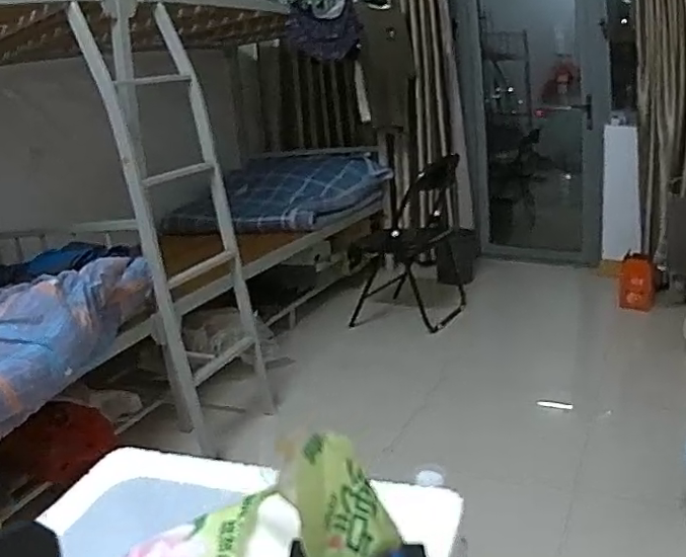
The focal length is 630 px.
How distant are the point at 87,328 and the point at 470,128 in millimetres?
2683

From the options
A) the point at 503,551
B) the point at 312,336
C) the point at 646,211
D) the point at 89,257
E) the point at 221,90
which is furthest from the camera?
the point at 221,90

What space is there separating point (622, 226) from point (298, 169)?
1.83 meters

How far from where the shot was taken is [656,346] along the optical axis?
2392 mm

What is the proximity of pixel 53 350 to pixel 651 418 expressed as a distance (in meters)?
1.83

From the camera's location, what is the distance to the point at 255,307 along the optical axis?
2868 mm

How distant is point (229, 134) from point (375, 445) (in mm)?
2455

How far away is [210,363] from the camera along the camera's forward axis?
1921 mm

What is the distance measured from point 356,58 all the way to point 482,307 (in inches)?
56.14

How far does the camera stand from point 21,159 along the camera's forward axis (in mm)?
2436

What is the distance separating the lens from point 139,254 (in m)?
1.89

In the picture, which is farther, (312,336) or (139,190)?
(312,336)

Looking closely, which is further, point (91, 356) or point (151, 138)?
point (151, 138)

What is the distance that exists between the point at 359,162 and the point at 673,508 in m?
2.53

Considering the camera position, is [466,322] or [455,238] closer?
[466,322]

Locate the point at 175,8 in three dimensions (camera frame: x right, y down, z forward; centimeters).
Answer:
(-59.8, -100.8, 207.0)

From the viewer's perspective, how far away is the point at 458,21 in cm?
339.1

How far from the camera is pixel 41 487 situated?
62.89 inches

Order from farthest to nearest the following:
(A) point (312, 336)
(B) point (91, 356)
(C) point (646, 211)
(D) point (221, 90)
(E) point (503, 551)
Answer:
(D) point (221, 90) > (C) point (646, 211) > (A) point (312, 336) > (B) point (91, 356) > (E) point (503, 551)

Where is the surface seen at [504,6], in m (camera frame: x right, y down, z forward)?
(0.907, -1.625, 3.315)

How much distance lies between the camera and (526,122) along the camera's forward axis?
136.08 inches

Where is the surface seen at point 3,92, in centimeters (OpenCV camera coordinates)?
(-143.9, -86.5, 232.1)

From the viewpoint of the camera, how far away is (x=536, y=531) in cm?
143.5
